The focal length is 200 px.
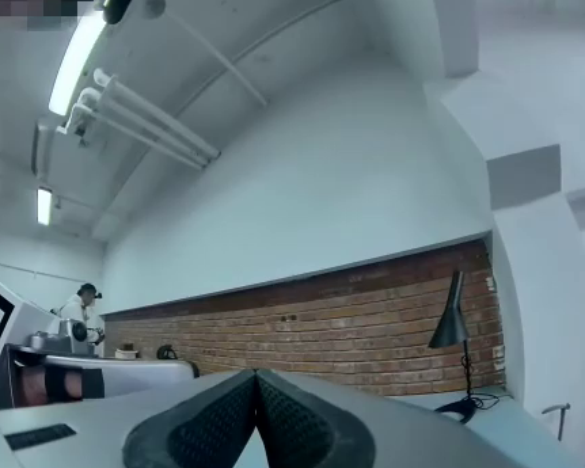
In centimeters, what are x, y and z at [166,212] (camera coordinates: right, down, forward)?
(-149.1, -30.6, 218.8)

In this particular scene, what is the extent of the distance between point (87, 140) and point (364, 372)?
3017 mm

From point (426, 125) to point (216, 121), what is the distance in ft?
6.042

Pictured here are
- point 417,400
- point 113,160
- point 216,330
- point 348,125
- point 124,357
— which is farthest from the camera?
point 113,160

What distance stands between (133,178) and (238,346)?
2.624 m

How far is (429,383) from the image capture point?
2.370 feet

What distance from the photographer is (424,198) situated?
3.019 ft

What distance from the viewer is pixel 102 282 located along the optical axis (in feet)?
10.411

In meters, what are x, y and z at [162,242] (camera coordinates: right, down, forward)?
(-1.450, 0.052, 2.019)

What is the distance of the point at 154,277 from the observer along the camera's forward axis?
191.0 cm

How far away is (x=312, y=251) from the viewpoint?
3.629 feet

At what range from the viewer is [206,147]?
1.837 metres

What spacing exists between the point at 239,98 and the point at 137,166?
5.036 feet

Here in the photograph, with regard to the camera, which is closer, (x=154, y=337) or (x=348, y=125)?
(x=348, y=125)

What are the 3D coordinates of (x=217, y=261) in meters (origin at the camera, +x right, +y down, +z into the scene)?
(-0.555, 0.195, 1.452)

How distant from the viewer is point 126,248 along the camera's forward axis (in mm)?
2671

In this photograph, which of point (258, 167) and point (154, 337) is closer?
point (258, 167)

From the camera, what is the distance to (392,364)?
83.3cm

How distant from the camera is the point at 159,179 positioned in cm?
247.2

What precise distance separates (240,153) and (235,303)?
1.261 metres

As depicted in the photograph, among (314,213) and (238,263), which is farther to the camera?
(238,263)

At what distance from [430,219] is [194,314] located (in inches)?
71.80

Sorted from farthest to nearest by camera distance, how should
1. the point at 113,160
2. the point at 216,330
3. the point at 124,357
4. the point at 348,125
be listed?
1. the point at 113,160
2. the point at 124,357
3. the point at 216,330
4. the point at 348,125
